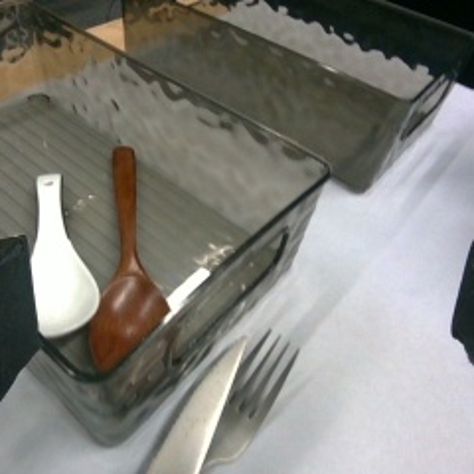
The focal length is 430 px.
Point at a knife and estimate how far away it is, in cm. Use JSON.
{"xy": [194, 415], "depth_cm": 18.8}
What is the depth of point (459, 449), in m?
0.20
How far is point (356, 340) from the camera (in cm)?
23.4
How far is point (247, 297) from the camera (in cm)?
21.4
